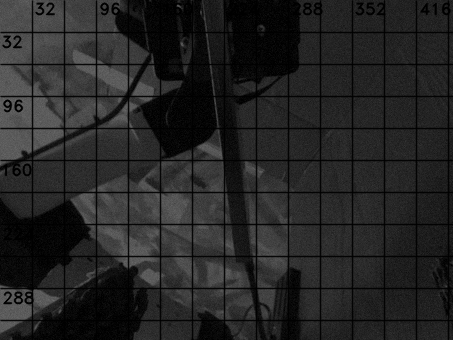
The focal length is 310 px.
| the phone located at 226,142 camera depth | 137 mm |
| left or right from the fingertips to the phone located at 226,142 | left |
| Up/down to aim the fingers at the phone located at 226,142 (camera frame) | up |
